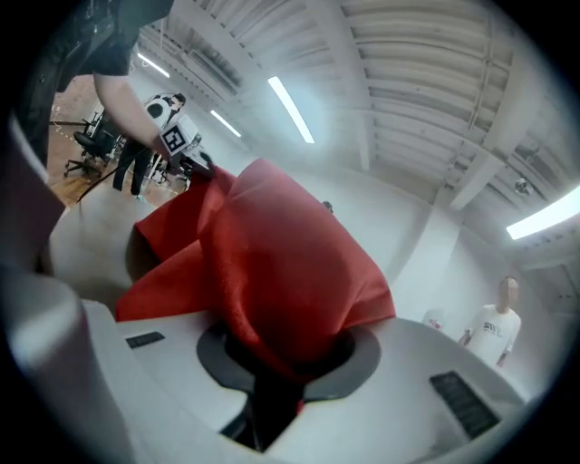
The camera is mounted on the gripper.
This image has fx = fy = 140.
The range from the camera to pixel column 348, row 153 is 257.7 centimeters.
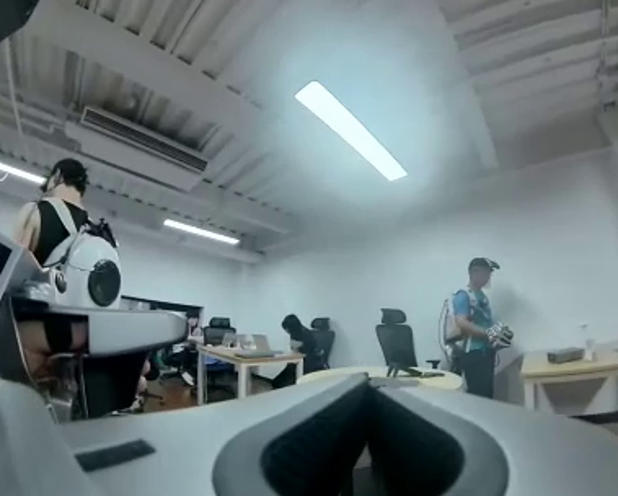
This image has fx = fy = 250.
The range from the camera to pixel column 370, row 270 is 308.0 centimeters.
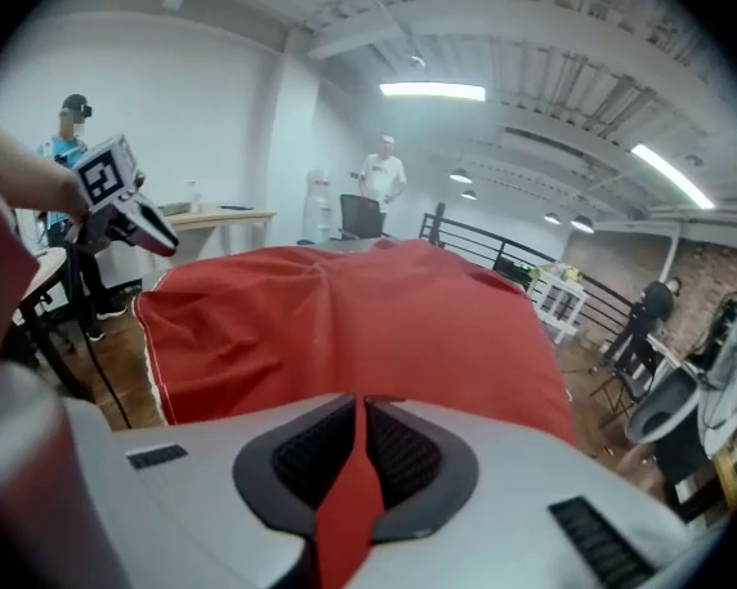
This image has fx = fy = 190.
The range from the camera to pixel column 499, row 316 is 45.5 centimeters.
